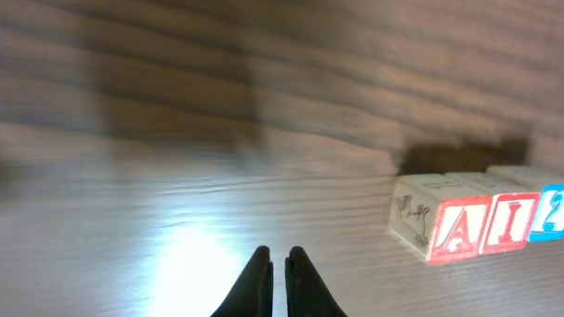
Looking through the camera, the point at (92, 297) is about 12.0 cm away.
The point at (478, 142) sits 16.3 cm from the camera.
Comparing the point at (265, 87) and the point at (302, 255), the more distant object is the point at (265, 87).
From where the picture was taken, the point at (392, 226) is about 15.6 cm away.
